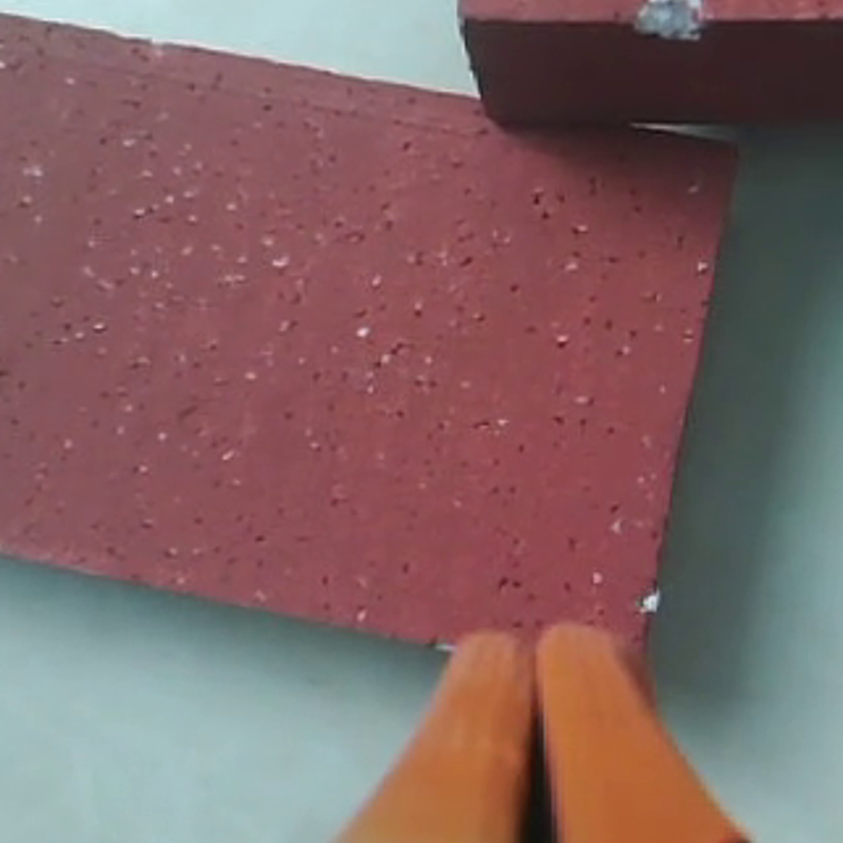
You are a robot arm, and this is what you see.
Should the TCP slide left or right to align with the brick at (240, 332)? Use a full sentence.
Compared with the jaws, the brick at (240, 332) is off to the left.
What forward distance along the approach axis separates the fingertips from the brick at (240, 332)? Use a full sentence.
Along the gripper's pointing direction, the brick at (240, 332) lies ahead of the fingertips by 164 millimeters.
